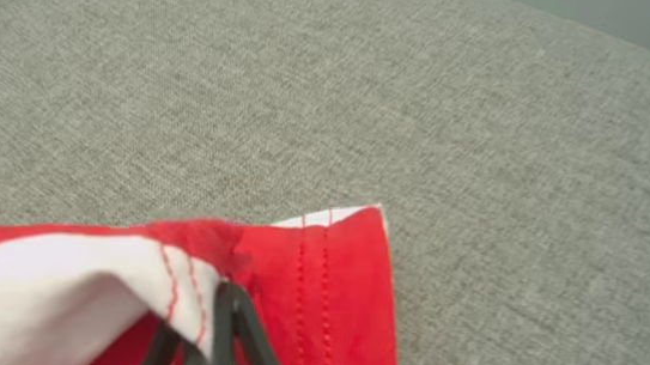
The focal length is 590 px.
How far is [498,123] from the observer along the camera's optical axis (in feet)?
0.54

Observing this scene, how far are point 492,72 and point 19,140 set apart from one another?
132 mm

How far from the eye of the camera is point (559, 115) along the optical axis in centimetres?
17.0

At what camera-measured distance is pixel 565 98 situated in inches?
6.83

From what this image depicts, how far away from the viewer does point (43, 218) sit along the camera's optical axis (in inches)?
5.54

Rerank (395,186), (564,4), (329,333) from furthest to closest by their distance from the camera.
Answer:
(564,4) → (395,186) → (329,333)

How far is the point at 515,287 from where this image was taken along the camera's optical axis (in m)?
0.14

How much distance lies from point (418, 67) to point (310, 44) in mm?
31

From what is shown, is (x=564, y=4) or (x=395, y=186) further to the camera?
(x=564, y=4)

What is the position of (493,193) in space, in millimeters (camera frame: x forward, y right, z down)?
(151, 38, 3)

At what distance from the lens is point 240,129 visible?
160 mm

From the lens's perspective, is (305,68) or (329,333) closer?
(329,333)

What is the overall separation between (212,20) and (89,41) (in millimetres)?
40

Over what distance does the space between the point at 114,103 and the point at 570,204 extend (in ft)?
0.39

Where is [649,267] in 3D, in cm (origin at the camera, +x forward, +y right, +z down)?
(14.1, 6.7, 1.9)

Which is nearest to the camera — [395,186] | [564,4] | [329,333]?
[329,333]

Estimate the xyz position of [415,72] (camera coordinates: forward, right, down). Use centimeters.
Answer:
(17.6, 2.4, -3.0)

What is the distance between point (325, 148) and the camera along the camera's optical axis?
157 mm

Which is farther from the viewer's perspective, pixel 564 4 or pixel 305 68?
pixel 564 4

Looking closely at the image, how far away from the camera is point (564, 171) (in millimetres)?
157

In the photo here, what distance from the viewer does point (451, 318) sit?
0.425 feet

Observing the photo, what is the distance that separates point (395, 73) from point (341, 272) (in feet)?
0.24

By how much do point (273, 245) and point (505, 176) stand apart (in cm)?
6.0
